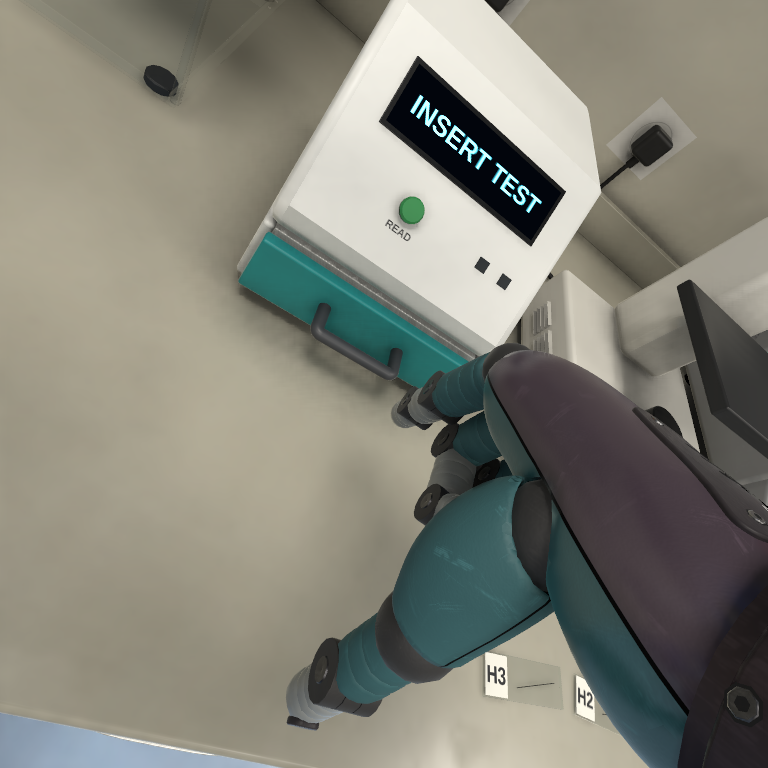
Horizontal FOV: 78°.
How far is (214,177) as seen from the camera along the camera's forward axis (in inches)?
14.08

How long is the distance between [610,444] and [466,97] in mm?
265

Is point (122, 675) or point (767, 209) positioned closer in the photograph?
point (122, 675)

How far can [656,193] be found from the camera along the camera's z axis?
693mm

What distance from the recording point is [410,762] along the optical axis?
0.26 meters

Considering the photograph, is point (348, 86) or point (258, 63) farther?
point (258, 63)

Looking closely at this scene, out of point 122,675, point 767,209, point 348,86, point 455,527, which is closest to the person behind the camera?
point 455,527

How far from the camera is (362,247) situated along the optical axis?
0.953ft

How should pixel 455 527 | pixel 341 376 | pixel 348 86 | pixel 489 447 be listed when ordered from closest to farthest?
1. pixel 455 527
2. pixel 489 447
3. pixel 348 86
4. pixel 341 376

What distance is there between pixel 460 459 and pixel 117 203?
274 mm

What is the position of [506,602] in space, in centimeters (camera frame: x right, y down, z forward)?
(2.4, 4.3, 9.3)

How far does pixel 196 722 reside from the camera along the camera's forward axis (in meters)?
0.21

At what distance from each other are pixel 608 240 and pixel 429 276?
55.7cm

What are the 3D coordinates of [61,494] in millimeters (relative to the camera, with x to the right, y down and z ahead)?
(-150, 51, 221)

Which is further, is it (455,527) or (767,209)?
(767,209)

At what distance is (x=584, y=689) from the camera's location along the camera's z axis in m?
0.35

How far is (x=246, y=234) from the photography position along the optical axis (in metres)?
0.35

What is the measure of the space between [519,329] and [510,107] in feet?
0.85

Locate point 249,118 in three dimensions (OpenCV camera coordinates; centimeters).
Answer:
(-11.5, -22.8, 40.9)

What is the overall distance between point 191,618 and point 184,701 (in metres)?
0.03

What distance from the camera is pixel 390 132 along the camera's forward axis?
277mm

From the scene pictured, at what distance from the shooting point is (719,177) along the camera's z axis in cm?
66.0

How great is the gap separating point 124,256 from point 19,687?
8.74 inches
